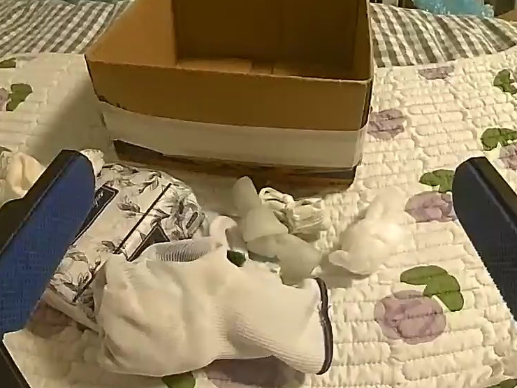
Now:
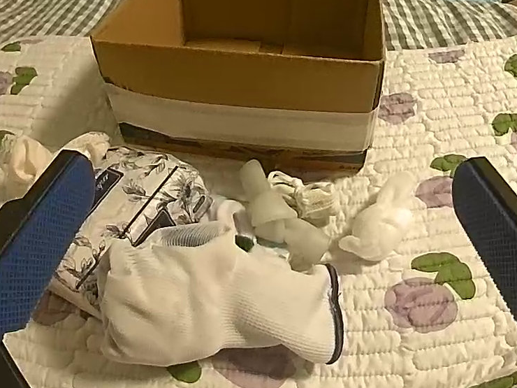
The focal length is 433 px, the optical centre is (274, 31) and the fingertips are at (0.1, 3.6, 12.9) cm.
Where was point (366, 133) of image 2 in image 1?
[356, 149]
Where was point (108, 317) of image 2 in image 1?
[104, 328]
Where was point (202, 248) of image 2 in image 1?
[195, 263]
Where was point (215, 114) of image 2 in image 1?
[207, 132]
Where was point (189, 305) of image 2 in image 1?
[183, 317]
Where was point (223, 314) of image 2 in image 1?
[215, 327]
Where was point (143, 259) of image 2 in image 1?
[138, 274]
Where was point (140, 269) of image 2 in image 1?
[135, 283]
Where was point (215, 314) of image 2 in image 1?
[208, 327]
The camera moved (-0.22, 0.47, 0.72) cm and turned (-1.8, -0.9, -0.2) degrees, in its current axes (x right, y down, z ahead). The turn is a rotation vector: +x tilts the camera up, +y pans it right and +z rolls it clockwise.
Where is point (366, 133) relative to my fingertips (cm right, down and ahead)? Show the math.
Match in image 1: (356, 149)
Lens distortion: small
Without the rotation = (356, 149) rotated by (1.8, 0.9, 0.2) degrees = (362, 135)
Disparity in x = 362 − 366 = -4 px, too small to triangulate
Depth ≈ 31.1 cm
Right of the camera ≈ 6.9 cm
Down from the camera ≈ 7.6 cm
From the fingertips = (right, down, depth) − fingertips = (6.9, 7.6, 31.1) − (0.1, 3.6, 12.9) = (6.8, 4.0, 18.2) cm
Would closing now pinch that exact spot? no
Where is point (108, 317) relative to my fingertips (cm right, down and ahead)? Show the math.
Match in image 1: (104, 328)
Lens distortion: too large to triangulate
Depth ≈ 14.8 cm
Right of the camera ≈ -7.2 cm
Down from the camera ≈ 12.4 cm
From the fingertips = (right, down, depth) − fingertips = (-7.2, 12.4, 14.8) − (0.1, 3.6, 12.9) = (-7.3, 8.8, 1.9) cm
Would closing now pinch that exact spot? no
